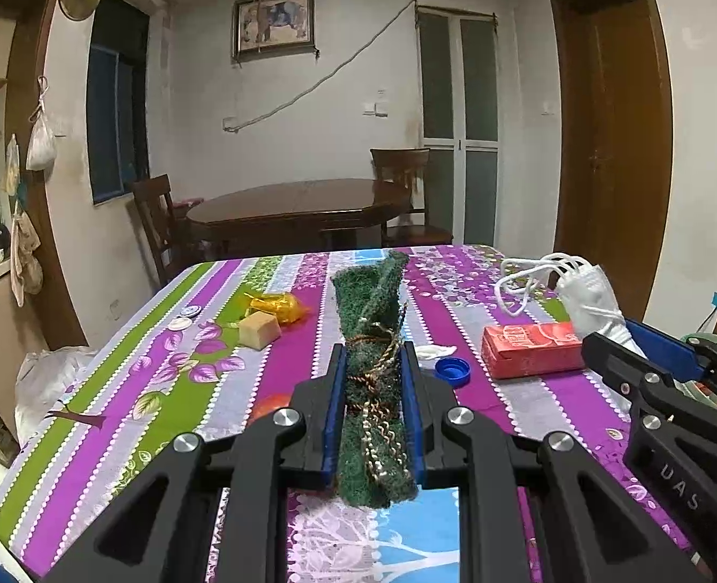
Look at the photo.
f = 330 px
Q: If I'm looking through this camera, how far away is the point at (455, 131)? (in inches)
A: 85.4 inches.
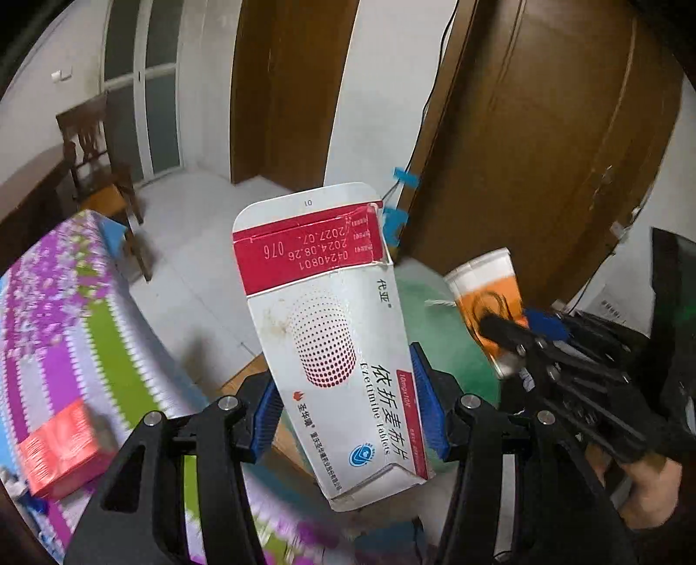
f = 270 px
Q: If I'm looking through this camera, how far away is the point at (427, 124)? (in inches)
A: 34.1 inches.
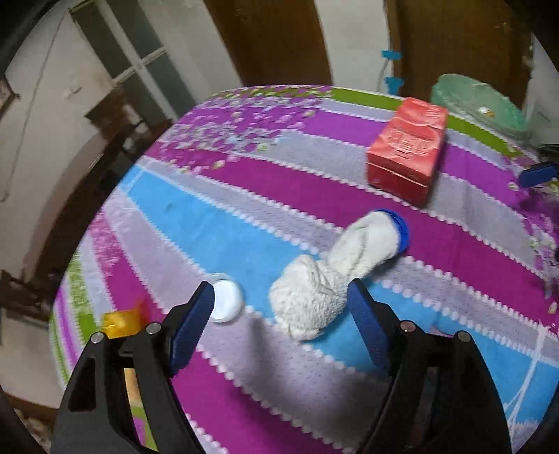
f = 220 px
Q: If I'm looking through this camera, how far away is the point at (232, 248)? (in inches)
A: 7.3 inches.
